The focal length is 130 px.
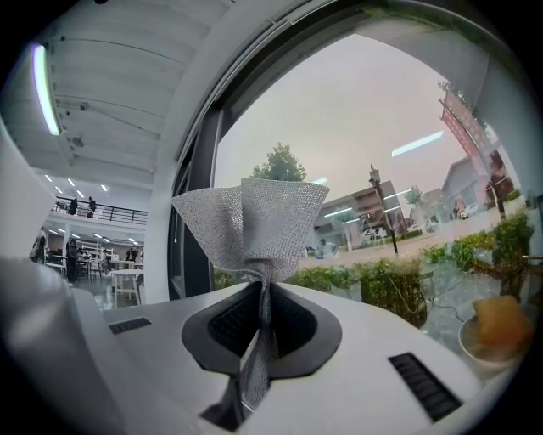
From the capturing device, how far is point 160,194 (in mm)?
1170

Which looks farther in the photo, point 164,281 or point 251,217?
point 164,281

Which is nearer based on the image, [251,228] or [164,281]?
[251,228]

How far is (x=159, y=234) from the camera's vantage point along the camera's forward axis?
1084mm

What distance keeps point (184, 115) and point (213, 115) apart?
0.41 metres

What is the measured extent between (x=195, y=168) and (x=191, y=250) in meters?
0.45

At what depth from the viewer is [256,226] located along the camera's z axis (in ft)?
0.33

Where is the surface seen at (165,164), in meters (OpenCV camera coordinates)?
(-1.307, -0.683, 1.261)

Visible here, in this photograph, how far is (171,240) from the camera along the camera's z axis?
110.3cm

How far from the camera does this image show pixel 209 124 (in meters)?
0.77

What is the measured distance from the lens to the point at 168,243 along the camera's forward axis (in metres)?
1.11

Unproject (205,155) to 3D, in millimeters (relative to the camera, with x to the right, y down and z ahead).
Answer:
(-404, -393, 699)

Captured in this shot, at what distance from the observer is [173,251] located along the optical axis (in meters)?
1.07

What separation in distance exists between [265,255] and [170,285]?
1467 mm

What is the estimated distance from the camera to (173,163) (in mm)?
1309

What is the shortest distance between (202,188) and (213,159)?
0.23m
